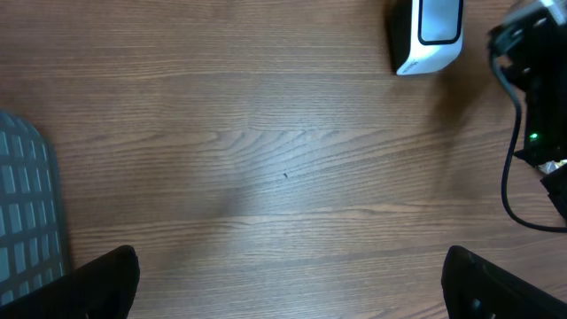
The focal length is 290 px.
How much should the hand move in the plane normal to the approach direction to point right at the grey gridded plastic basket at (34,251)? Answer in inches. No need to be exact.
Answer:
10 inches to the left / 5 inches down.
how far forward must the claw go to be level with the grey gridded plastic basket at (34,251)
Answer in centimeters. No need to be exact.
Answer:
Approx. 14 centimeters.
